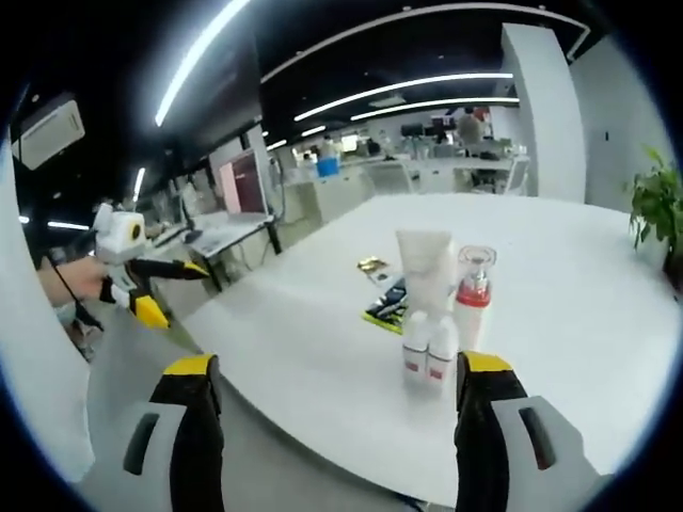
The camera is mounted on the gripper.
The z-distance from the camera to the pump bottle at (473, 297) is 19 centimetres.
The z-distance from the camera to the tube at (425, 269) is 22 centimetres.
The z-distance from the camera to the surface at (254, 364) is 34 centimetres.
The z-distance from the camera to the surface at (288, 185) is 345 centimetres.
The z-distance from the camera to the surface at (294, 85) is 330 centimetres.
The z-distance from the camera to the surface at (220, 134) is 59 centimetres.
